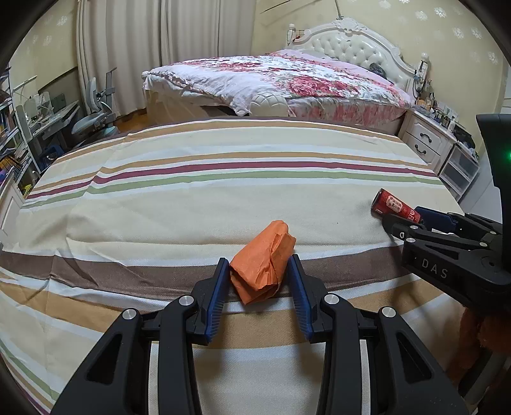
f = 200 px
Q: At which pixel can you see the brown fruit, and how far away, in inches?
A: not in frame
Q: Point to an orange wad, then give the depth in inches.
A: 262,262, 4.4 in
